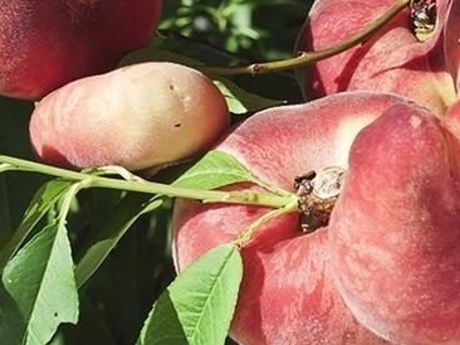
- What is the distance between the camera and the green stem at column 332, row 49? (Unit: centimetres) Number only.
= 58.0
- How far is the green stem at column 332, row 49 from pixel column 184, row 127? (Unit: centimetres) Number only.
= 5.4
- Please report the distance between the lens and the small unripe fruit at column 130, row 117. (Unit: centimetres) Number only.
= 54.0
